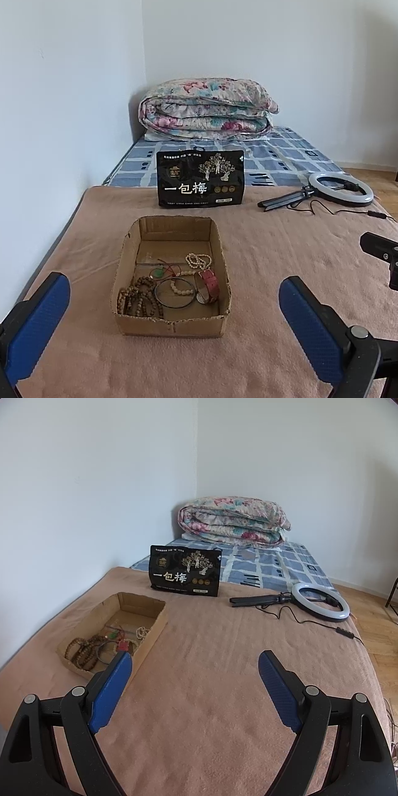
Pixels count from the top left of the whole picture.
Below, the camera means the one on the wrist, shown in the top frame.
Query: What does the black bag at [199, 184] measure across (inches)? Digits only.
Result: 5.8
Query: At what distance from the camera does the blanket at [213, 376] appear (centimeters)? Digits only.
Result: 29.0
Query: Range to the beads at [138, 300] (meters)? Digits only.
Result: 0.408
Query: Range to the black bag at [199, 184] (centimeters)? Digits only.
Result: 66.6
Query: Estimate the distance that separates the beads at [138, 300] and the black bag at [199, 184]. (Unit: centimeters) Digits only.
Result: 36.0
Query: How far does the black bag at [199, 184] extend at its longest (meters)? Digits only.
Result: 0.234
